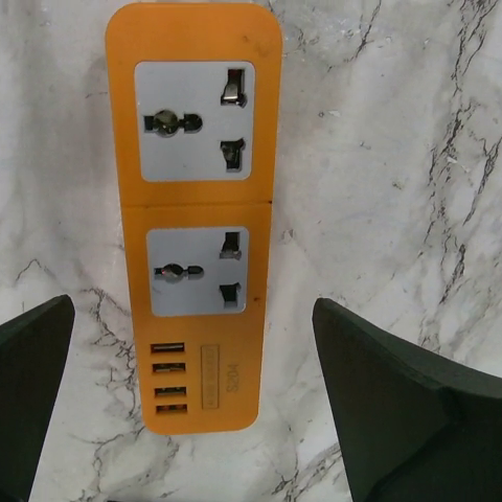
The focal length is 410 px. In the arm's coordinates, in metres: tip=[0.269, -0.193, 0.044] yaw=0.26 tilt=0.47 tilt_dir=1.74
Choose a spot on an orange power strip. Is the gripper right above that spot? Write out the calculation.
Orange power strip: at (200, 358)
Spot straight below the gripper: (193, 307)
Offset right in the image ≈ 0.003 m
Offset up in the image ≈ -0.021 m
Image right, in the arm's axes = (cos(yaw), sin(yaw)) = (cos(0.26), sin(0.26)) = (0.966, 0.257)
Image up, in the arm's axes = (-sin(yaw), cos(yaw)) = (-0.257, 0.966)
Move = offset right × image right + offset up × image up = 0.003 × (0.966, 0.257) + (-0.021) × (-0.257, 0.966) = (0.008, -0.020) m
Target = tip + move = (0.269, -0.193) + (0.008, -0.020) = (0.277, -0.213) m
Distance to move = √(0.008² + (-0.020)²) = 0.022 m
Lined up (within 0.02 m)? 0.022 ≥ 0.02, so no
